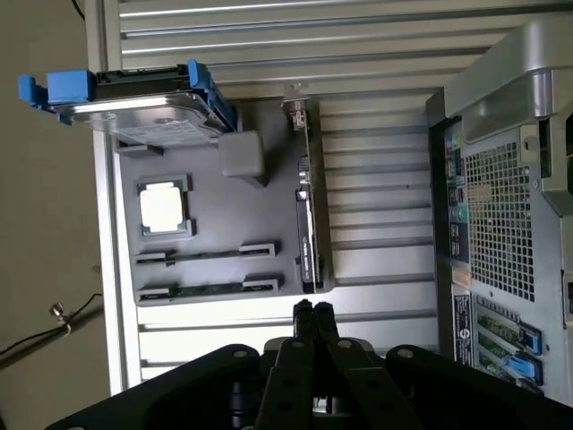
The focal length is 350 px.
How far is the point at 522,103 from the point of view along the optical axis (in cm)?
22.7

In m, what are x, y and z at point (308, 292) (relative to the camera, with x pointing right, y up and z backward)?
(0.019, -0.064, -0.305)

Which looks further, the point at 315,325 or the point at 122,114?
the point at 122,114

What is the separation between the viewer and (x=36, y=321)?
1267 mm

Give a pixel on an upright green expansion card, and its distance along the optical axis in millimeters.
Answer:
(306, 216), 297 millimeters

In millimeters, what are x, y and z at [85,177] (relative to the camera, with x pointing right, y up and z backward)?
(-711, 146, -1241)

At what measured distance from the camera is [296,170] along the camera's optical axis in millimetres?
366

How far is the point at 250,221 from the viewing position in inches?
14.57

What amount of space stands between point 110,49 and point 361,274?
0.37 m

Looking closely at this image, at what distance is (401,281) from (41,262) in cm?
134.1

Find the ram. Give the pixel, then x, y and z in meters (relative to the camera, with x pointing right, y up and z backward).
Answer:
(207, 288), at (-0.083, -0.074, -0.374)

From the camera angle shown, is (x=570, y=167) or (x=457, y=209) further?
(x=457, y=209)

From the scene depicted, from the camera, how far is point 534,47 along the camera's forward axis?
209 mm

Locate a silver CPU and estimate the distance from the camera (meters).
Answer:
(163, 209), 0.360 meters

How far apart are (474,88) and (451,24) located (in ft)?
0.48

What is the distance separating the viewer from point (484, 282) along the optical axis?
297mm

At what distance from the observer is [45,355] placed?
1281mm

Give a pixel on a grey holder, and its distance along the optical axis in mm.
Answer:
(234, 228), 371 mm

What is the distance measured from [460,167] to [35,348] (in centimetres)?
58.5

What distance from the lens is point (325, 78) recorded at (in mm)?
373

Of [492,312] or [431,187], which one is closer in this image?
[492,312]
